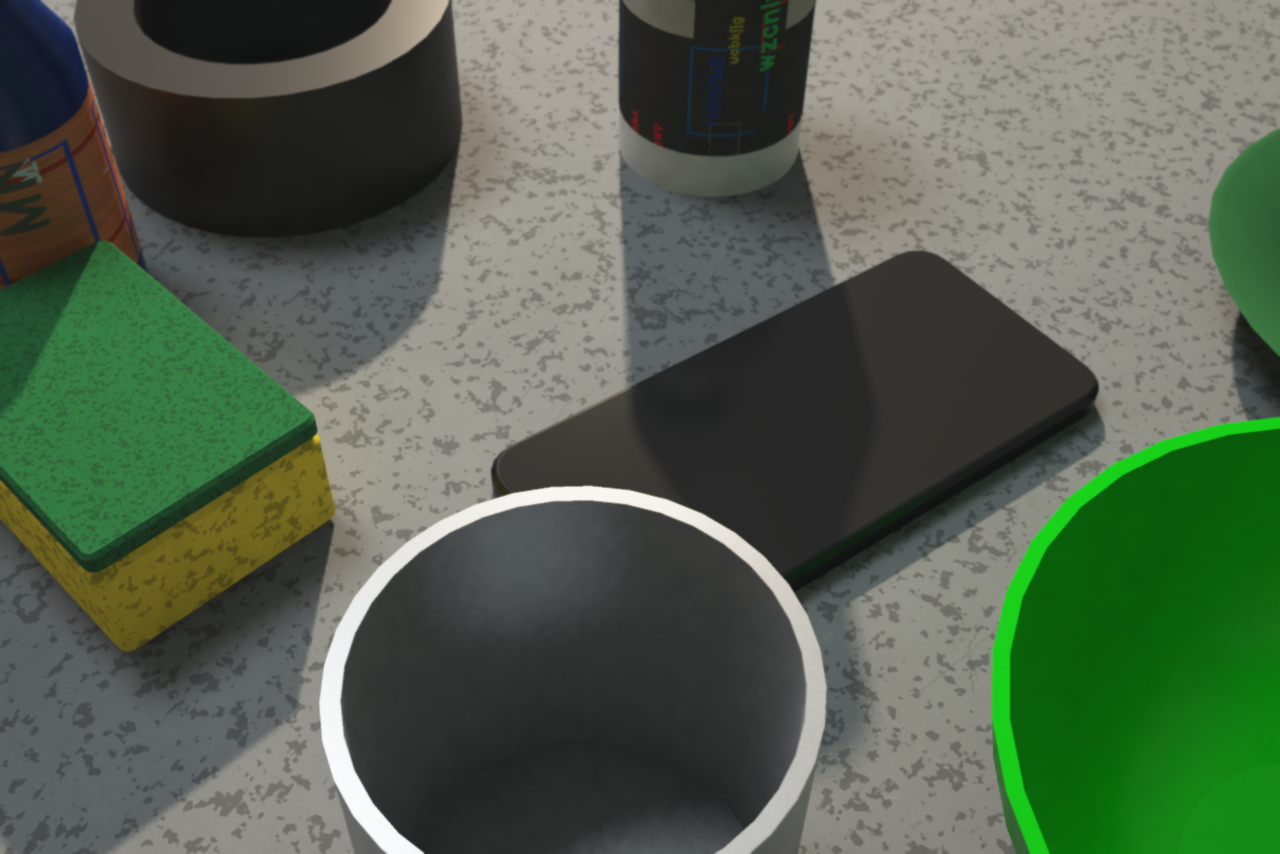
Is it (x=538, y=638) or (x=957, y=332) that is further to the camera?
(x=957, y=332)

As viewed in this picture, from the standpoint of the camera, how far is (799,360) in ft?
1.216

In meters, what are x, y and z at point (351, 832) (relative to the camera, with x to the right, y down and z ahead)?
(-0.043, 0.061, 0.211)

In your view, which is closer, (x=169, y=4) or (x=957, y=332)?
(x=957, y=332)

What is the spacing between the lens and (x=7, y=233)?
345 mm

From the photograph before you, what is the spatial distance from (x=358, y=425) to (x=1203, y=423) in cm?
22.1

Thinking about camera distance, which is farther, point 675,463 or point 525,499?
point 675,463

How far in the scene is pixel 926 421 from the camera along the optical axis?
356mm

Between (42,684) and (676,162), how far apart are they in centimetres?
22.9

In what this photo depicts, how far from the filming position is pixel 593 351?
15.11 inches

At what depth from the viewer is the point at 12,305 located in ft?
1.116

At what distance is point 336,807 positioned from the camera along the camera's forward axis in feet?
0.948

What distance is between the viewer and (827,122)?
18.12 inches

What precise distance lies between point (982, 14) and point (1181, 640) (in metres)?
0.287

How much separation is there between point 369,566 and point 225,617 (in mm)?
34

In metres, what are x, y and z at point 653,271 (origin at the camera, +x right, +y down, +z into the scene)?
(0.004, -0.045, 0.407)

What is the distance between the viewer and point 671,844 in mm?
280

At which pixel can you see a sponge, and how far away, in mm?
(144, 446), 309 mm
